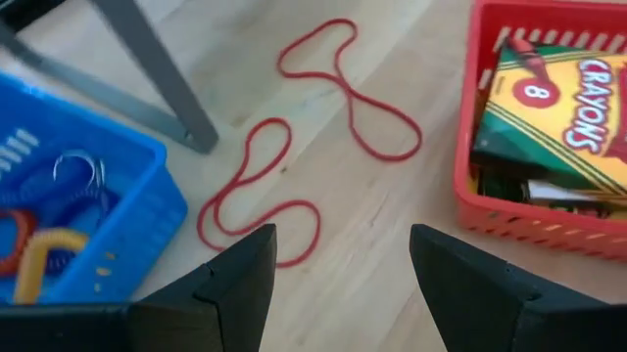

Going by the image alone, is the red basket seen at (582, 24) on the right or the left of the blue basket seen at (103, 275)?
Right
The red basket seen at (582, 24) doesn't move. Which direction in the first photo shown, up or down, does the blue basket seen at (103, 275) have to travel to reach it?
Up
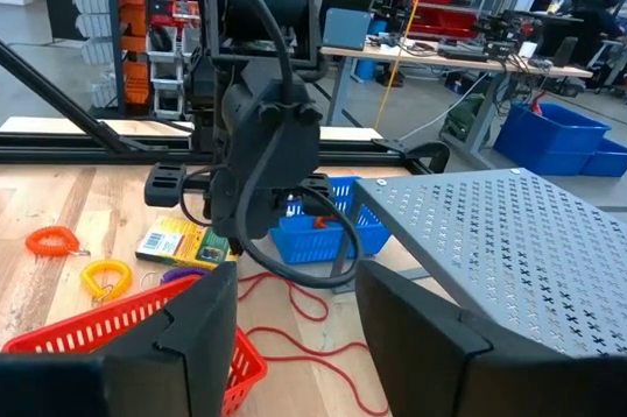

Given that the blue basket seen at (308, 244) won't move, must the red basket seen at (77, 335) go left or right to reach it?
Right
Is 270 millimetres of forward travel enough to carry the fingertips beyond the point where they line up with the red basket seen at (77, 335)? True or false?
True
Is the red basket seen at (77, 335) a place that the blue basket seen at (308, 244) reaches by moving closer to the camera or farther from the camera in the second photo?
Closer
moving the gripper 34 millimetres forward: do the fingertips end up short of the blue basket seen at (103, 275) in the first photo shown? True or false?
False
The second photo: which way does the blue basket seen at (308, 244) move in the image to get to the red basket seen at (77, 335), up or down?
Down
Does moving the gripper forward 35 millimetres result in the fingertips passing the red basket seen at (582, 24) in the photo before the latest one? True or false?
False
